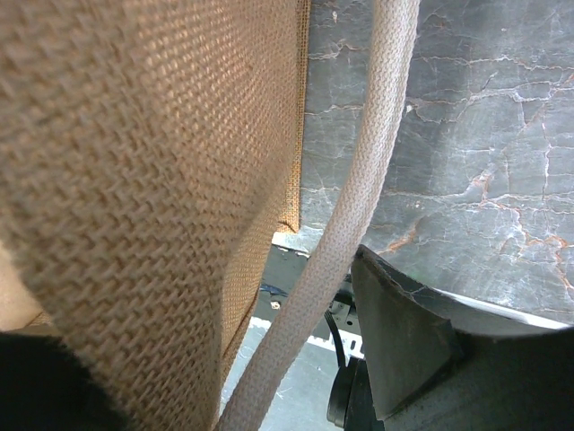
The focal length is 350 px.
the canvas located at <134, 180> horizontal offset from tool tip (metres; count right as positive):
-0.026
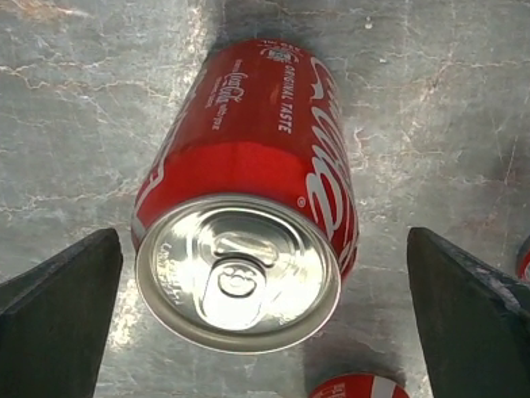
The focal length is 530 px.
the red cola can located at <250, 161> horizontal offset from tool tip (metres; positive means right):
-0.002
